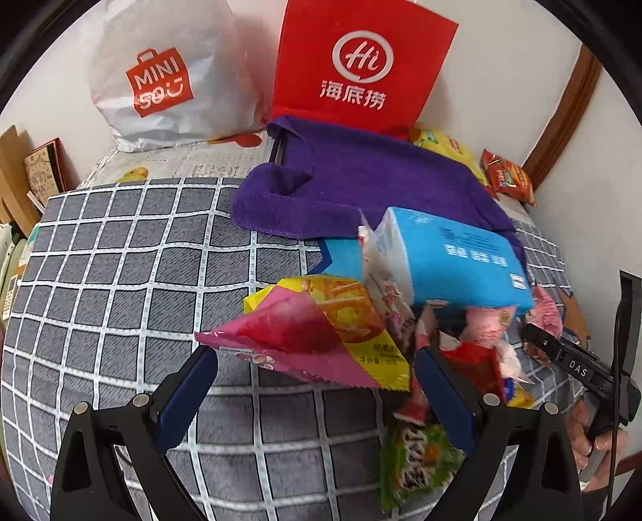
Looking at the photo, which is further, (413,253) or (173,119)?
(173,119)

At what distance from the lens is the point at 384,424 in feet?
0.47

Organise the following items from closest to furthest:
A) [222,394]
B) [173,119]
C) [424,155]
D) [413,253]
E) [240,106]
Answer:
[222,394] → [413,253] → [173,119] → [240,106] → [424,155]

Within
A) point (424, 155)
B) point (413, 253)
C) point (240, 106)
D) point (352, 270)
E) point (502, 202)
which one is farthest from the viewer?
point (502, 202)

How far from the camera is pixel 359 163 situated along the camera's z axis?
312mm

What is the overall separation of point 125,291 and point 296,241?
0.15 meters

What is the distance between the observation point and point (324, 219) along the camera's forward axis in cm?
20.2

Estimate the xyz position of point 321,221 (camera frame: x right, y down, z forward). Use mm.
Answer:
(5, -47, 202)

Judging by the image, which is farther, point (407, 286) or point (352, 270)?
point (352, 270)

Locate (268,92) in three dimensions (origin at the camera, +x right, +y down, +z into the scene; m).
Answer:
(-0.076, -0.301, 0.310)

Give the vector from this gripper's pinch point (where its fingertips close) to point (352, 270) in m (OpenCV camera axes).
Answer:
(0.032, -0.041, 0.080)

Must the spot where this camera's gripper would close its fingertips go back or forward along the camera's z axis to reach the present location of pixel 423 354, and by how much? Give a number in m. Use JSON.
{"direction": "back", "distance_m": 0.032}

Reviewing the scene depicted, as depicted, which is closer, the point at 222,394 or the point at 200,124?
the point at 222,394

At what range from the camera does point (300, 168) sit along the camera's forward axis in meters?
0.27

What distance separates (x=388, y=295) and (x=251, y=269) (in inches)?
4.25

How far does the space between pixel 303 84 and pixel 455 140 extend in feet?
1.11

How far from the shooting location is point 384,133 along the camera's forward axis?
1.080 feet

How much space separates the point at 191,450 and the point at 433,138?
1.720 feet

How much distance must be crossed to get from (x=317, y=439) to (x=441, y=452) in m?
0.08

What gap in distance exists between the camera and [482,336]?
0.15m

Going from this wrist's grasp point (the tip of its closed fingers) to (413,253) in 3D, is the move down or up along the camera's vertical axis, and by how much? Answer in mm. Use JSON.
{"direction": "up", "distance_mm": 52}

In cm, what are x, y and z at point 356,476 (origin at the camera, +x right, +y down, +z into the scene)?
(2.6, 12.7, 11.9)

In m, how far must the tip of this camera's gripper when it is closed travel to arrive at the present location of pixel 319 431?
0.06

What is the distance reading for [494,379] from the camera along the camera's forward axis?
102 millimetres

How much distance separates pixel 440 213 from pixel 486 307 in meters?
0.18

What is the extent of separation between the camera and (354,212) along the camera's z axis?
203 millimetres

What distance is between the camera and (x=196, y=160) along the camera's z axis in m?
0.27
